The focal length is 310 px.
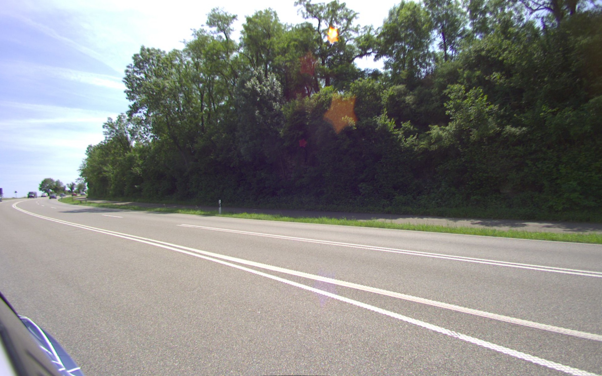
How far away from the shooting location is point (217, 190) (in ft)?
112

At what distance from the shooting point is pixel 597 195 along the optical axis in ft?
45.4

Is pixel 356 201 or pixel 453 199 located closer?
pixel 453 199

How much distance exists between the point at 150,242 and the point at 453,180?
1663 centimetres

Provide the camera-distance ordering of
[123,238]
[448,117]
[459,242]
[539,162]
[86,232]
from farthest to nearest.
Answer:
1. [448,117]
2. [539,162]
3. [86,232]
4. [123,238]
5. [459,242]

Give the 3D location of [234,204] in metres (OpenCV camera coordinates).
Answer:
(-6.25, 1.70, 31.59)

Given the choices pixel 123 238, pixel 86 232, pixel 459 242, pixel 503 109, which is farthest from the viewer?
pixel 503 109

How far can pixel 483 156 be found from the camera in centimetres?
1723

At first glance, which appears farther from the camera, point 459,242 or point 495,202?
point 495,202

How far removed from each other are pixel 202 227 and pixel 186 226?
1.51m

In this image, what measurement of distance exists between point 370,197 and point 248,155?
11.5m

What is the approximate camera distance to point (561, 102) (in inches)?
652

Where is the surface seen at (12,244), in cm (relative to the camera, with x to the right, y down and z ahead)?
(-888, 175, 980)

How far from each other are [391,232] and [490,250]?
3.83 m

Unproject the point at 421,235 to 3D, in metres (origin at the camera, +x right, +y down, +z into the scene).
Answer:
(4.12, 1.54, 10.30)

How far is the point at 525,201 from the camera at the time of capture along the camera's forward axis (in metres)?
15.8

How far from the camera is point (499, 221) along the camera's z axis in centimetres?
1530

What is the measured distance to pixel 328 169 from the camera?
2313cm

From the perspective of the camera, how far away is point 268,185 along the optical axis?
29.6 meters

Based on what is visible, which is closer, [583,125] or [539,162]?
[583,125]

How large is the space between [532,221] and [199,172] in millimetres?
33156

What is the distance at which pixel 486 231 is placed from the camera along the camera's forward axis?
11606 millimetres

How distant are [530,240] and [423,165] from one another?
43.5 ft
